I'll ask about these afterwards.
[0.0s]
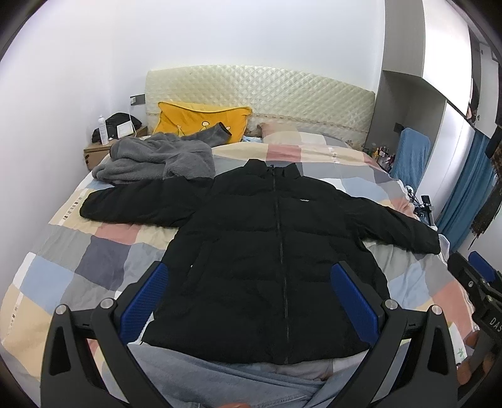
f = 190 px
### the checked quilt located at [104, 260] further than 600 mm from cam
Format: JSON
{"answer": false}

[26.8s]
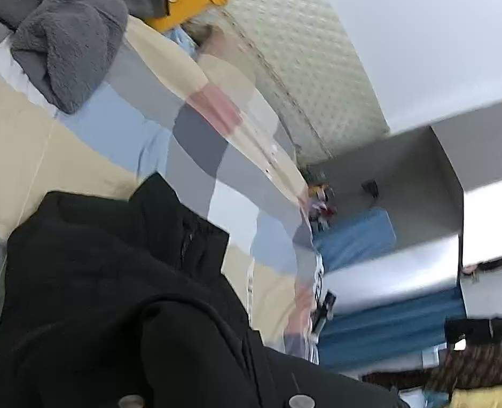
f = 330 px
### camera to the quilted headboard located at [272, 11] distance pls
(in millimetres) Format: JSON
{"answer_mm": 1065}

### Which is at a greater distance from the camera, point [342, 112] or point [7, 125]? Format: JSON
{"answer": "point [342, 112]"}

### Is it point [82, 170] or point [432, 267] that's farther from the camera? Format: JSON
{"answer": "point [432, 267]"}

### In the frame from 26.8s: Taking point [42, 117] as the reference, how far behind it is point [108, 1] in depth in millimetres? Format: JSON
{"answer_mm": 102}

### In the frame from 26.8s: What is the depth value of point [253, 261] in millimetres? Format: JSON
{"answer_mm": 867}

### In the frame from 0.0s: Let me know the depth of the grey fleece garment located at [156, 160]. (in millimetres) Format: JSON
{"answer_mm": 749}

